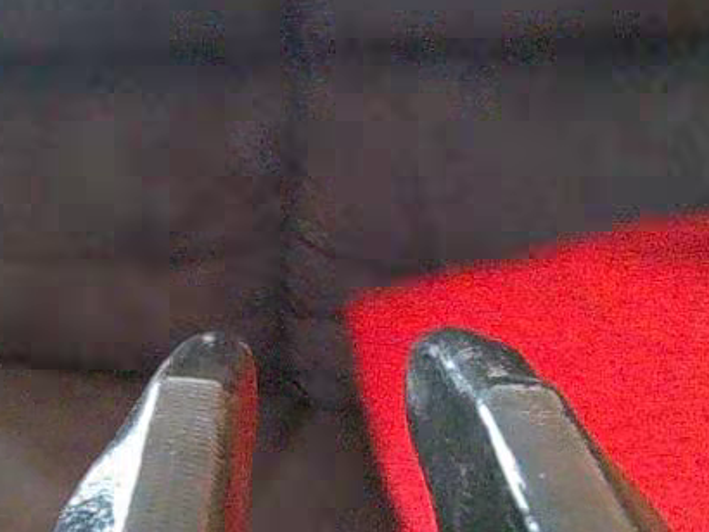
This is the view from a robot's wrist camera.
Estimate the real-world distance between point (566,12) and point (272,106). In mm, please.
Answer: about 235 mm
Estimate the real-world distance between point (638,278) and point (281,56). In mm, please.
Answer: about 327 mm
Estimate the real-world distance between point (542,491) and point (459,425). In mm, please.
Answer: about 16 mm
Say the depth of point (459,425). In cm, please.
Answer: about 7.7 cm
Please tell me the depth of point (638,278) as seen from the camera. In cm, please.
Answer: about 47.7 cm
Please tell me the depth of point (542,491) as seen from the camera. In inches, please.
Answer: about 2.4 in
